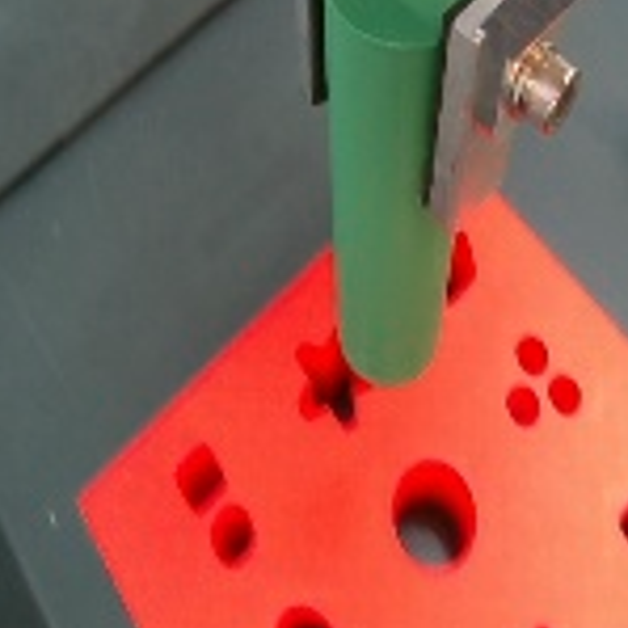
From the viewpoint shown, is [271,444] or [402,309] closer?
[402,309]

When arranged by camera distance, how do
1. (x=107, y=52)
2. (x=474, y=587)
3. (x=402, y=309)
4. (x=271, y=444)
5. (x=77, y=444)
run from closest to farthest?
(x=402, y=309) → (x=474, y=587) → (x=271, y=444) → (x=77, y=444) → (x=107, y=52)

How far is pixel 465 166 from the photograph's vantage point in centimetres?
12.8

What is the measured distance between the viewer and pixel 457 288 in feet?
1.168

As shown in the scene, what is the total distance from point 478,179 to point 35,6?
367 millimetres

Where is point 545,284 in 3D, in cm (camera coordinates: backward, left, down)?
(-31.7, -11.4, -1.1)

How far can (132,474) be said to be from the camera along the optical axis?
11.99 inches

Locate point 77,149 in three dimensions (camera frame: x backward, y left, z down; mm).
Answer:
(-434, 153, -81)

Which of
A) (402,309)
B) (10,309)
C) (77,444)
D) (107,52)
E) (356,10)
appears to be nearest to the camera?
(356,10)

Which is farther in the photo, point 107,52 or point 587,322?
point 107,52

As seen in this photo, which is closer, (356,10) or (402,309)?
(356,10)

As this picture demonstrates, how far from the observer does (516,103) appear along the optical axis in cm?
11.3

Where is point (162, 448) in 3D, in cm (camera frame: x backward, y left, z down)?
(-30.7, 6.8, 4.6)

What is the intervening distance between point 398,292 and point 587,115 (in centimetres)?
29.9

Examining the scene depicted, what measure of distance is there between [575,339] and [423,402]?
76 millimetres

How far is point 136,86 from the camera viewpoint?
0.449m

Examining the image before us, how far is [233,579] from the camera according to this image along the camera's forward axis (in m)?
0.285

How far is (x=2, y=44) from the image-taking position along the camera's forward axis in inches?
16.07

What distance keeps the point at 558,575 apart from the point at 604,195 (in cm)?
19.3

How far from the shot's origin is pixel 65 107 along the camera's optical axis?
430 millimetres

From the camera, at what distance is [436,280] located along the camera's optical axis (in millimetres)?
173

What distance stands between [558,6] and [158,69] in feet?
1.260
